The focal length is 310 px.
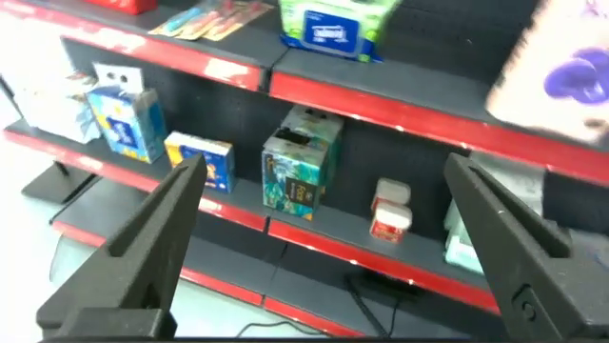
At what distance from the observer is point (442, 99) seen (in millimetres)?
483

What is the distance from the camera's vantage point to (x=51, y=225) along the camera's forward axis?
113.5cm

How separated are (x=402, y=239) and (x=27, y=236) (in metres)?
1.409

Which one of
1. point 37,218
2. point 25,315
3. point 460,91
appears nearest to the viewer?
point 460,91

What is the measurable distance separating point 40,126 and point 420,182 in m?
1.109

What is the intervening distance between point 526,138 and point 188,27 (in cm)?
57.7

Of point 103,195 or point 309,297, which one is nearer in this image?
point 309,297

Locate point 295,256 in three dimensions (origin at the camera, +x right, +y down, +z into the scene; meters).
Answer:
(-0.032, 0.285, 1.118)

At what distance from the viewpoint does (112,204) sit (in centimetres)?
119.0

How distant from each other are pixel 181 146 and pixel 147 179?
17.5cm

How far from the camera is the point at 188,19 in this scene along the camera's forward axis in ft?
1.879

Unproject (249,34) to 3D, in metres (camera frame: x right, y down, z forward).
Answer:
(-0.104, -0.270, 0.586)

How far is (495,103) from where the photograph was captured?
1.521ft

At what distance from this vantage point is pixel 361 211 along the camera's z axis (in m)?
0.831

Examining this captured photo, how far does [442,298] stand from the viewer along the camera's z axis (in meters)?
1.066

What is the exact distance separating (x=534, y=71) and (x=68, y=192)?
1625 mm

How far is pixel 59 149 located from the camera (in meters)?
0.876

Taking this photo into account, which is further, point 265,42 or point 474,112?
point 265,42

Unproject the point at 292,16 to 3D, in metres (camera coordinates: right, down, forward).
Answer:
(-0.020, -0.274, 0.527)

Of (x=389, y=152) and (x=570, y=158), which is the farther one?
(x=389, y=152)

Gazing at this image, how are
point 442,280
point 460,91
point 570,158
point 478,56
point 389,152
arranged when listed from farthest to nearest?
point 389,152
point 442,280
point 478,56
point 460,91
point 570,158

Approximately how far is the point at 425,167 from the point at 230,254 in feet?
2.334

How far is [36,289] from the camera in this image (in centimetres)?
108.5
